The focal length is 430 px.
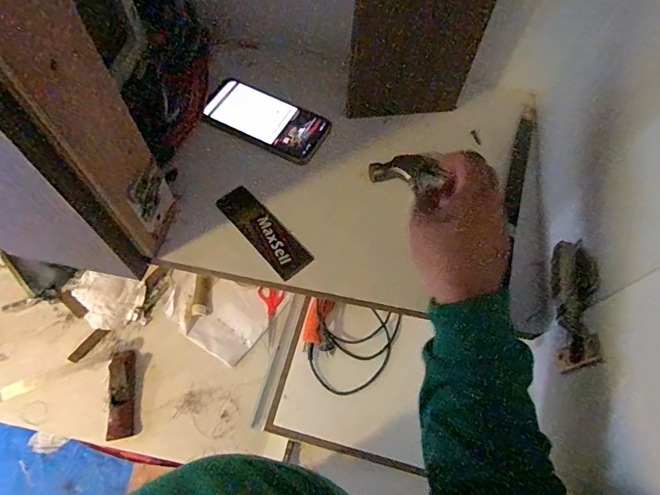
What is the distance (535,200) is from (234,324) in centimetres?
77.2

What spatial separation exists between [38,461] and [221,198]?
184.3cm

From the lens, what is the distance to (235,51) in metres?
0.55

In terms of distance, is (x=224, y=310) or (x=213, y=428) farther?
(x=224, y=310)

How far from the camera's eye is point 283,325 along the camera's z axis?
103.6cm

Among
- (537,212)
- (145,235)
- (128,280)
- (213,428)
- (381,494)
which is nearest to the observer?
(145,235)

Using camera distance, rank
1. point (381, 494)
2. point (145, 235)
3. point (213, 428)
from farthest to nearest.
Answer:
1. point (213, 428)
2. point (381, 494)
3. point (145, 235)

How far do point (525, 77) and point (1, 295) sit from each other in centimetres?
122.2

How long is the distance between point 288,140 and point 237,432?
688 millimetres

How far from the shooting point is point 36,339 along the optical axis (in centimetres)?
103.0

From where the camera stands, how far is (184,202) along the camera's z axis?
1.627 feet

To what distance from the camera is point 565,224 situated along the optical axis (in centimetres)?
45.3

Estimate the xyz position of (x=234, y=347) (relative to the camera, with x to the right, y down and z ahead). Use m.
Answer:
(-0.232, 0.242, 1.032)

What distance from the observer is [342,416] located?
0.92 metres

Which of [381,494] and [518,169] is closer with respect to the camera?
[518,169]

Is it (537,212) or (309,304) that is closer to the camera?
(537,212)

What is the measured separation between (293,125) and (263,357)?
0.63m

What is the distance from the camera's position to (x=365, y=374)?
3.115 feet

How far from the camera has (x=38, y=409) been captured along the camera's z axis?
0.97m

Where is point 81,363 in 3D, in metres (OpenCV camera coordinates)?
(-0.591, 0.275, 1.011)

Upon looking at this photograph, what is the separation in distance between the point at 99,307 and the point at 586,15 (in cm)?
110.2

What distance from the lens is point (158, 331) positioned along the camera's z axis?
3.412 ft

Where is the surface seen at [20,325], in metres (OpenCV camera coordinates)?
(-0.756, 0.190, 1.038)
